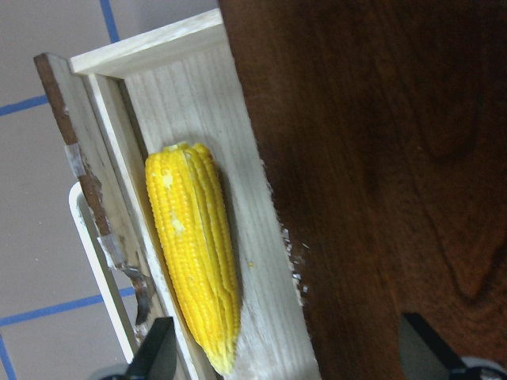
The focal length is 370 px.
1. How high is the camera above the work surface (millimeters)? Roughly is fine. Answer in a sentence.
The camera is at 207 millimeters.
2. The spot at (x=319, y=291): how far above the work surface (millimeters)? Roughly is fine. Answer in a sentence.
Its height is 0 millimeters.
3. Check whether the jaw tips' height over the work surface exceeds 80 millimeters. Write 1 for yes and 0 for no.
0
